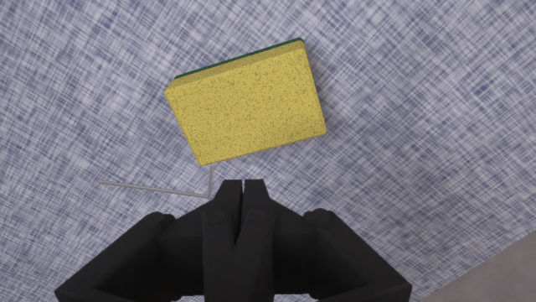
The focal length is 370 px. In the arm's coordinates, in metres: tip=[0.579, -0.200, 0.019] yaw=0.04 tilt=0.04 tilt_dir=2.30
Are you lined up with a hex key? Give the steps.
Hex key: at (166, 190)
Where the gripper would land: (261, 82)
Error right in the image: about -0.079 m
Error up in the image: about -0.094 m
Image right, in the arm's axes = (cos(yaw), sin(yaw)) = (cos(0.04), sin(0.04)) = (0.999, 0.040)
Image up, in the arm's axes = (-sin(yaw), cos(yaw)) = (-0.040, 0.999)
Move = error right * image right + error up * image up = -0.079 * (0.999, 0.040) + (-0.094) * (-0.040, 0.999) = (-0.075, -0.097) m
Target = tip + move = (0.579, -0.200) + (-0.075, -0.097) = (0.504, -0.297) m
Length of the move = sqrt((-0.075)^2 + (-0.097)^2) = 0.123 m
Lined up (within 0.02 m)? 0.123 >= 0.02, so no
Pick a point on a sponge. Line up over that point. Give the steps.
Sponge: at (248, 103)
Where the gripper would land: (261, 82)
Error right in the image: about -0.009 m
Error up in the image: about -0.013 m
Image right, in the arm's axes = (cos(yaw), sin(yaw)) = (cos(0.04), sin(0.04)) = (0.999, 0.040)
Image up, in the arm's axes = (-sin(yaw), cos(yaw)) = (-0.040, 0.999)
Move = error right * image right + error up * image up = -0.009 * (0.999, 0.040) + (-0.013) * (-0.040, 0.999) = (-0.008, -0.013) m
Target = tip + move = (0.579, -0.200) + (-0.008, -0.013) = (0.571, -0.213) m
Length of the move = sqrt((-0.008)^2 + (-0.013)^2) = 0.015 m
Lined up already (within 0.02 m)? 0.015 < 0.02, so yes
